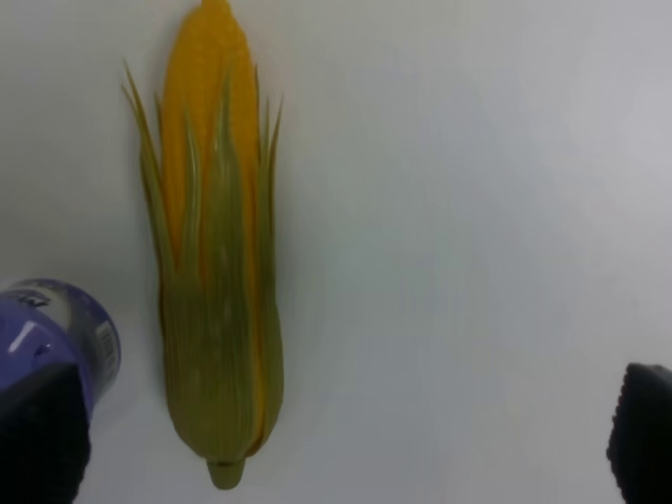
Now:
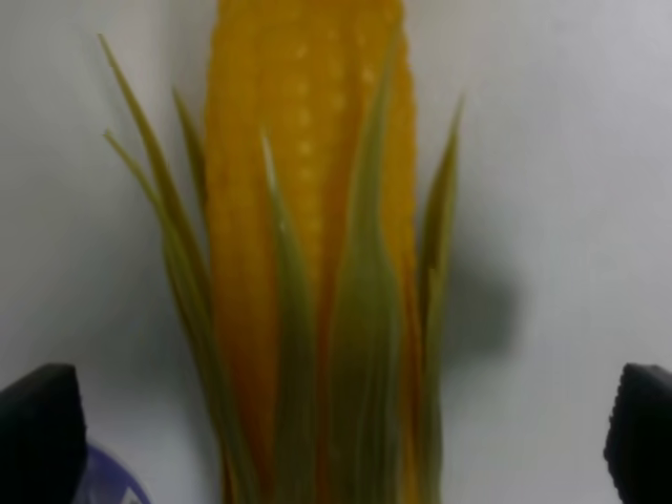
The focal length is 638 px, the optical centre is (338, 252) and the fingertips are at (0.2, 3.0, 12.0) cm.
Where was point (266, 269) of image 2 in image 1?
[181, 152]
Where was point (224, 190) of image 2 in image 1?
[168, 119]
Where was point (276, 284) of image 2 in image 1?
[185, 157]
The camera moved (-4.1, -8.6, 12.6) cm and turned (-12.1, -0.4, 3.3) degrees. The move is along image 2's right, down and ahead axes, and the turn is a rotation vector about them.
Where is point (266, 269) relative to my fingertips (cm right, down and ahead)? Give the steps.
In image 1: (181, 152)
Lens distortion: small
Corrected for the turn = (181, 152) rotated by (12.1, 0.4, -3.3) degrees = (167, 17)
Disparity in y = 17 - 269 = -252 px
Pixels from centre = 17 - 252 = -235 px
Depth = (focal length · move down - pixels from centre · move ahead) / disparity = (638 · (-8.6) - (-235) · 12.6) / (-252) = (-5486.8 - (-2961)) / (-252) = -2525.8 / (-252) = 10.0 cm
Right of the camera = (x - centre x) · depth / focal length = (266 - 338) · 10.0 / 638 = -1.1 cm
Down from the camera = (y - centre y) · depth / focal length = (269 - 252) · 10.0 / 638 = 0.3 cm
From the fingertips = (right, down, depth) - fingertips = (-1.1, 0.3, 10.0) - (0.2, 3.0, 12.0) = (-1.3, -2.7, -2.0) cm
If I closed now, would that point be between the fingertips? no
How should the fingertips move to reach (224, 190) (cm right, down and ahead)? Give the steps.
In image 1: (168, 119)
Lens distortion: small
Corrected for the turn = (168, 119) rotated by (12.1, 0.4, -3.3) degrees = (149, -19)
Disparity in y = -19 - 190 = -209 px
Pixels from centre = -19 - 252 = -271 px
Depth = (focal length · move down - pixels from centre · move ahead) / disparity = (638 · (-8.6) - (-271) · 12.6) / (-209) = (-5486.8 - (-3414.6)) / (-209) = -2072.2 / (-209) = 9.9 cm
Right of the camera = (x - centre x) · depth / focal length = (224 - 338) · 9.9 / 638 = -1.8 cm
Down from the camera = (y - centre y) · depth / focal length = (190 - 252) · 9.9 / 638 = -1.0 cm
From the fingertips = (right, down, depth) - fingertips = (-1.8, -1.0, 9.9) - (0.2, 3.0, 12.0) = (-2.0, -4.0, -2.1) cm
If I closed now, would that point be between the fingertips? no
